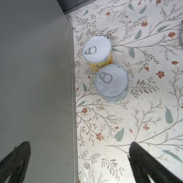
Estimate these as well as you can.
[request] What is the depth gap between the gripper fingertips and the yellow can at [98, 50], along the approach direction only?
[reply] Approx. 21.7 cm.
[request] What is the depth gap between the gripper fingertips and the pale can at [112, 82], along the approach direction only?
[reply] Approx. 14.9 cm.
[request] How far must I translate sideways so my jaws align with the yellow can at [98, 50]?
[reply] Right: 5.1 cm.
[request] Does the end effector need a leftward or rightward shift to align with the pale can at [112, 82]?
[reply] Right.
